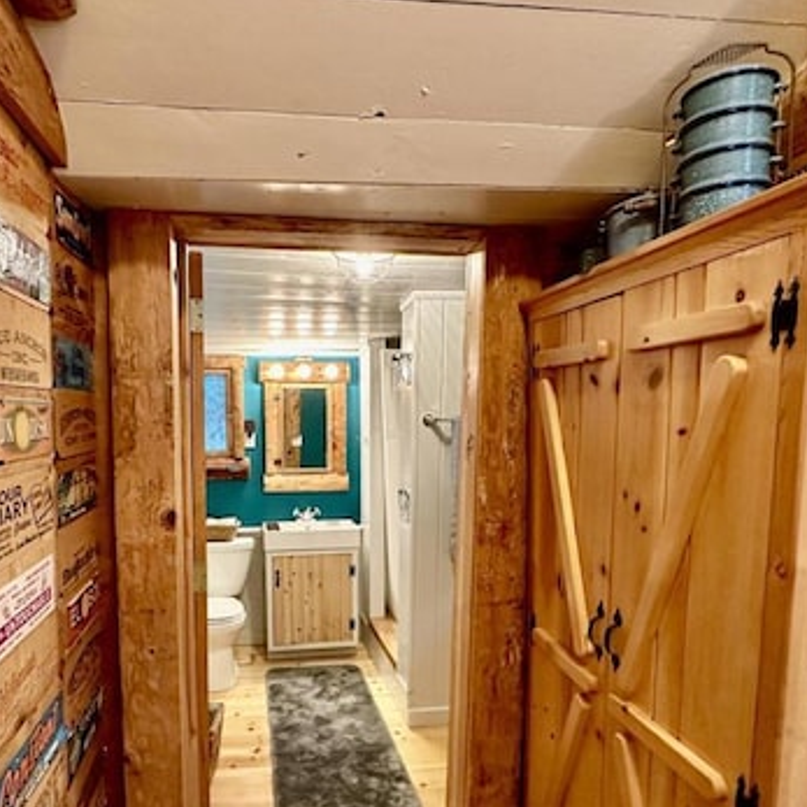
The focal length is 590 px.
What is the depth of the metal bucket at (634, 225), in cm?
133.7
